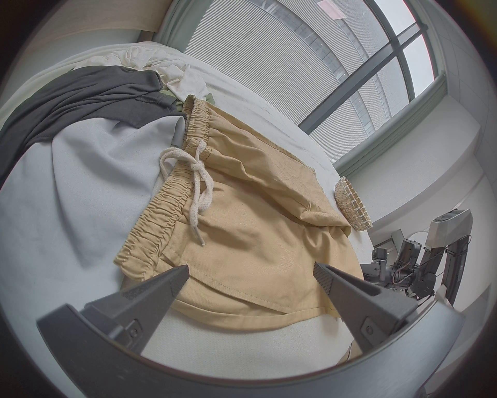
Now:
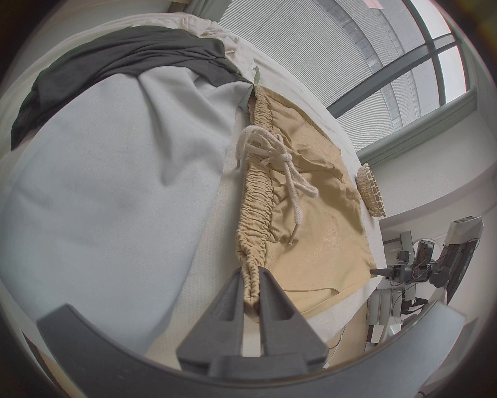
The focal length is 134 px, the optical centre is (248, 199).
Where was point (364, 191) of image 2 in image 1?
[345, 207]
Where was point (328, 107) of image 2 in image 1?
[299, 125]
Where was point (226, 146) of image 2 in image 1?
[140, 208]
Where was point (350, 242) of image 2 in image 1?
hidden
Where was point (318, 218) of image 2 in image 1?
[280, 270]
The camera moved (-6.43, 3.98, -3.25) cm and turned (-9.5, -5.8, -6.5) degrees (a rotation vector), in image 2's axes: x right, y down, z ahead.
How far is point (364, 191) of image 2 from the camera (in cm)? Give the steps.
Same point in image 1: (345, 207)
Lens distortion: too large to triangulate
Estimated depth ≈ 46.1 cm
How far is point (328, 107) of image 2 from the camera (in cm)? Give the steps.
Same point in image 1: (299, 125)
Lens distortion: too large to triangulate
Estimated depth ≈ 112.4 cm
